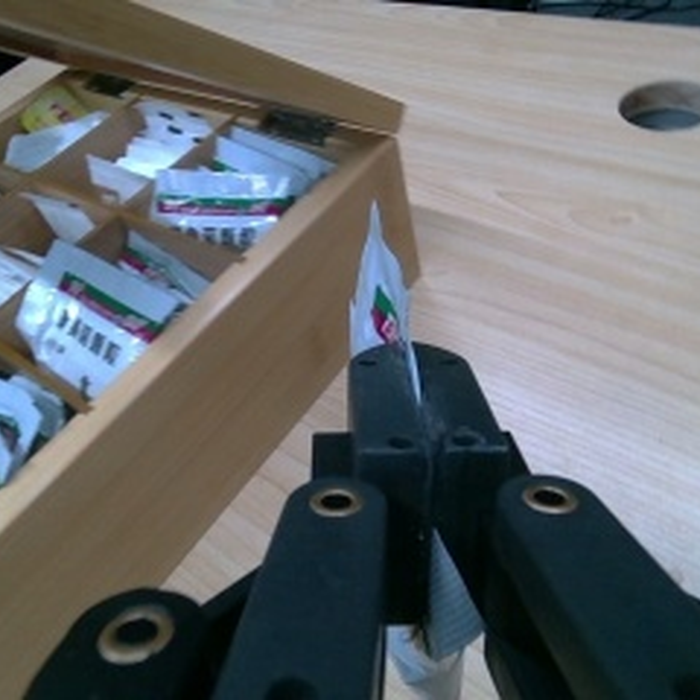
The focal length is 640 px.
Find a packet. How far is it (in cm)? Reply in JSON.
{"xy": [223, 208], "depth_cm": 23.6}
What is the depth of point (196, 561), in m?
0.227
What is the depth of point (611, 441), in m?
0.223
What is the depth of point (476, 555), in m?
0.077
